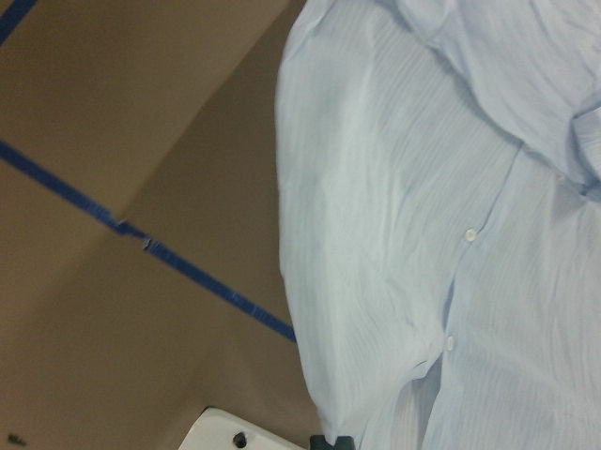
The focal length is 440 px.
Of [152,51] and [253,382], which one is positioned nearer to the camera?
[152,51]

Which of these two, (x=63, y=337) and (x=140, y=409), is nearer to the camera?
(x=63, y=337)

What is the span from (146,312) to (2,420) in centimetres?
11.7

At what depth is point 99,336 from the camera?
1.037ft

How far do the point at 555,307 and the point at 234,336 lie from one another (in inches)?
10.89

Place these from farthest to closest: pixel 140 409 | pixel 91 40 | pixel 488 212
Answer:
pixel 488 212, pixel 140 409, pixel 91 40

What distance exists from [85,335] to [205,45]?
0.761ft

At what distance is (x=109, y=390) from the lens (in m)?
0.321

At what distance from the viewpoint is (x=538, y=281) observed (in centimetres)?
37.4

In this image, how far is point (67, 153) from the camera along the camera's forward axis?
1.002 ft

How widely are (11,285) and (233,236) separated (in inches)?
6.12

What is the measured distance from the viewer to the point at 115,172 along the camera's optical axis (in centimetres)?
31.7

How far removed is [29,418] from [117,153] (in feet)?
0.645

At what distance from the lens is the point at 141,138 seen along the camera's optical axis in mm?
323

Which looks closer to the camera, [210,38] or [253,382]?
[210,38]

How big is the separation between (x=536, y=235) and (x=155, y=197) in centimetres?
31.5

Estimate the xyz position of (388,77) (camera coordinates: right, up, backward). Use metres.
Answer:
(0.064, 0.110, -0.319)

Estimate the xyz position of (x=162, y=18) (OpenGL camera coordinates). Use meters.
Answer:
(-0.101, 0.153, -0.318)

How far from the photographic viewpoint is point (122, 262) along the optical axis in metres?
0.320

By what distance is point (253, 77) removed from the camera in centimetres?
34.7

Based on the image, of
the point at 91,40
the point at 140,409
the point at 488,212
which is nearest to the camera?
the point at 91,40

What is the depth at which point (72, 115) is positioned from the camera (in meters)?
0.305

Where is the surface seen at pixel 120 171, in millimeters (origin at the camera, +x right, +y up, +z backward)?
(-131, 41, -319)
